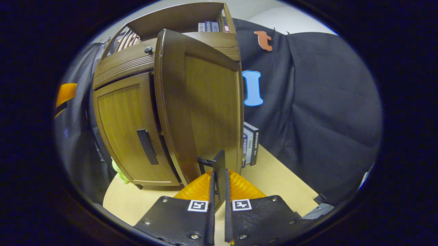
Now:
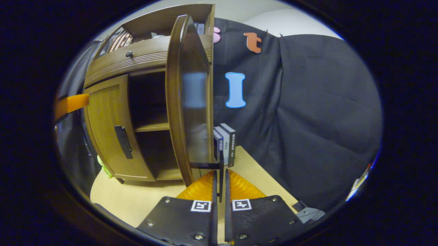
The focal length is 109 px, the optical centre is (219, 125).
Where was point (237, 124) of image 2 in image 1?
[255, 122]
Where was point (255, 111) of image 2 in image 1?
[272, 109]
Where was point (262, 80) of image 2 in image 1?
[277, 78]
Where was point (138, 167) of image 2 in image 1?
[162, 172]
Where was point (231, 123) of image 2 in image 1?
[250, 121]
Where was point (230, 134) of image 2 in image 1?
[254, 132]
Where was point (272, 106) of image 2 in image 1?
[288, 103]
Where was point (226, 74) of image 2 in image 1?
[243, 73]
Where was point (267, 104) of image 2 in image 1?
[283, 101]
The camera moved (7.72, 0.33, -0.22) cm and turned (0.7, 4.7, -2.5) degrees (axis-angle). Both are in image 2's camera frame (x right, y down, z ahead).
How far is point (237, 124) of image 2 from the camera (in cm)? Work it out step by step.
Match in image 1: (255, 122)
Lens distortion: small
Without the rotation = (255, 122) rotated by (-0.7, -4.7, 2.5) degrees = (245, 125)
Parallax in x = 245 − 237 = 8 px, too small to triangulate
Depth by eye ≈ 85.6 cm
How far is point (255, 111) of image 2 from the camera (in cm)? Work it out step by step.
Match in image 1: (272, 109)
Lens distortion: too large to triangulate
Depth by eye ≈ 83.1 cm
